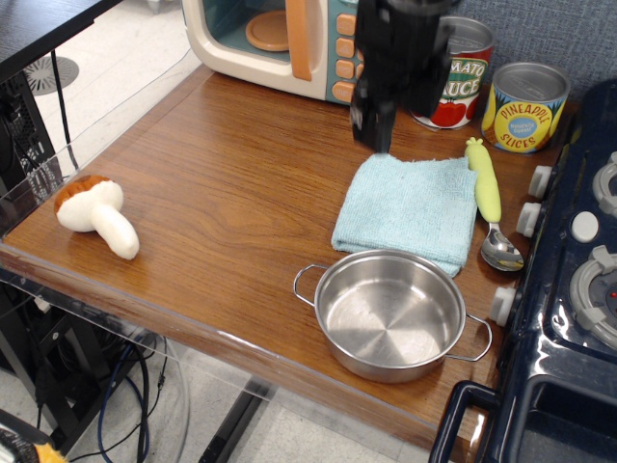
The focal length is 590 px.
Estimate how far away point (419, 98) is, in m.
0.444
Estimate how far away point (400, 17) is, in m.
0.360
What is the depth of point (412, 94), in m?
0.446
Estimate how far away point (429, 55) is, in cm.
39.0
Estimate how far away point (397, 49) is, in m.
0.376
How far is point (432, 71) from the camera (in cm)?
42.1
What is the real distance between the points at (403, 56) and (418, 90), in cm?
6.7
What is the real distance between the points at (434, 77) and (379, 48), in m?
0.055
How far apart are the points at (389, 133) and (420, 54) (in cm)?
5.5
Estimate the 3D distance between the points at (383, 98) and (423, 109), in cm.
7.2
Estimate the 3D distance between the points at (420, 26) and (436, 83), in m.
0.072
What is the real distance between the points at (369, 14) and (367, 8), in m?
0.004
